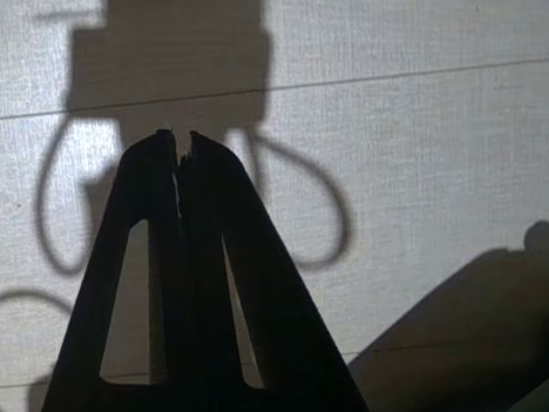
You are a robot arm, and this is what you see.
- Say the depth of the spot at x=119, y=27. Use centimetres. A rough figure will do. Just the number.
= 51
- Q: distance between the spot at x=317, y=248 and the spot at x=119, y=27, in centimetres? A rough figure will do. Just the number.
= 21
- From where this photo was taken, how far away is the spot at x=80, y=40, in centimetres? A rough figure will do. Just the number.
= 50
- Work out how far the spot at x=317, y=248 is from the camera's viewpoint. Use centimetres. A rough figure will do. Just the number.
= 56
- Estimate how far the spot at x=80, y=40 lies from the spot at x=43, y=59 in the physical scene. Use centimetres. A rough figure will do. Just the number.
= 3
